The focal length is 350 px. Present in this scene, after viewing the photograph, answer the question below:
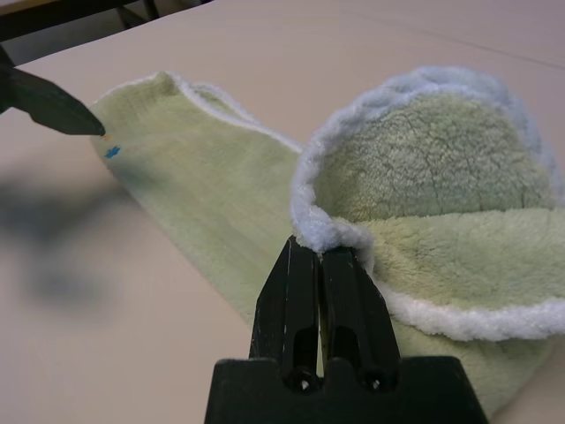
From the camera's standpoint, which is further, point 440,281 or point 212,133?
point 212,133

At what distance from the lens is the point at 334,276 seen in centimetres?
9.5

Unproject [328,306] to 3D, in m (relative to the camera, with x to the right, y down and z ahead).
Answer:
(0.012, 0.022, 0.085)

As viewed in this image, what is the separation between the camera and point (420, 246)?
133 millimetres

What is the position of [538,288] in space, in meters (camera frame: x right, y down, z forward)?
(0.085, 0.024, 0.113)

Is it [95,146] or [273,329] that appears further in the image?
[95,146]

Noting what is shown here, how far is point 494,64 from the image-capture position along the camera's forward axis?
337 mm

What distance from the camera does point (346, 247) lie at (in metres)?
0.11

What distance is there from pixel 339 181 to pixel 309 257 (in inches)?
1.59

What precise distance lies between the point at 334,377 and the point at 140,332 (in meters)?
0.15

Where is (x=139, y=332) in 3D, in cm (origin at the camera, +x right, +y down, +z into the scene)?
(-7.4, 6.2, 18.3)

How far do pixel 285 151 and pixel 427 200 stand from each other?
136mm

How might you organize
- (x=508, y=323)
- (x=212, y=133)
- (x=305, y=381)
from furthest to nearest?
(x=212, y=133) → (x=508, y=323) → (x=305, y=381)

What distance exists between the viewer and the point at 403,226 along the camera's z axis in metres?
0.14

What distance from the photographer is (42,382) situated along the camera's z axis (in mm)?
170

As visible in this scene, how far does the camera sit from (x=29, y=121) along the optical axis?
349 millimetres

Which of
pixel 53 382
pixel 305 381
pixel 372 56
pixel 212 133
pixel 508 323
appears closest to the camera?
pixel 305 381

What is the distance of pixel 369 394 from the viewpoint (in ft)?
0.20

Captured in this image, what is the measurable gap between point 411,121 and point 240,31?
0.42m

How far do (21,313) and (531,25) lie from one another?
1.806 ft

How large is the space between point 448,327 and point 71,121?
0.693 ft

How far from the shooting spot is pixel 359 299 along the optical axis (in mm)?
86

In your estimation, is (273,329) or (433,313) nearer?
(273,329)
